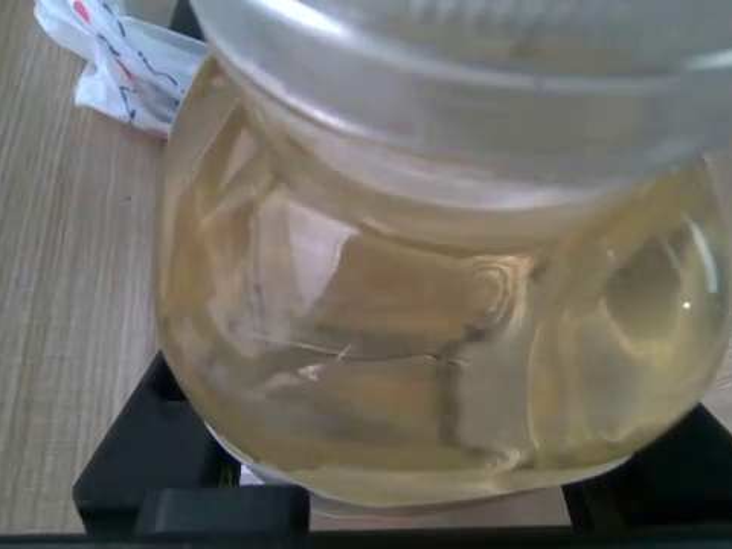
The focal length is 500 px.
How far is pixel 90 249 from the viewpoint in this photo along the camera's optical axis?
9.77 inches

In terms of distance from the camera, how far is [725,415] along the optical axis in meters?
0.323

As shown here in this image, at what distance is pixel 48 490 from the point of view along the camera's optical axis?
191 millimetres

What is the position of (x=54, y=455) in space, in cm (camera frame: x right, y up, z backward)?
(-12.9, -7.5, -19.8)

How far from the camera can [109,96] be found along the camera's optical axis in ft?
0.891

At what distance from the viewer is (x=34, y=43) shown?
0.289 m

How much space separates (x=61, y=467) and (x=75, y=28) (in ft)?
0.778

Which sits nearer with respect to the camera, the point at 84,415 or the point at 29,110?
the point at 84,415

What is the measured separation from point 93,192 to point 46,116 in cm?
5.5

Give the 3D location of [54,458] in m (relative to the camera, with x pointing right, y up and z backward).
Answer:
(-0.128, -0.076, -0.197)

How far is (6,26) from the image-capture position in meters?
0.284

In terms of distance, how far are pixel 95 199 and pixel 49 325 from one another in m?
0.078

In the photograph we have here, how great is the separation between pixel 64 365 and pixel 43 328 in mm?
20

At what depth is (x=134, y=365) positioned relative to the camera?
0.764 feet

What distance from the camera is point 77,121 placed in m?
0.281

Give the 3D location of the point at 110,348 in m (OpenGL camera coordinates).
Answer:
(-0.122, -0.035, -0.231)

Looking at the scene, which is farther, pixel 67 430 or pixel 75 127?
pixel 75 127

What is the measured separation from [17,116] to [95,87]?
0.044 metres

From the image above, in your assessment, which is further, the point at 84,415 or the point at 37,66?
the point at 37,66

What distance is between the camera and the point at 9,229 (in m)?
0.230
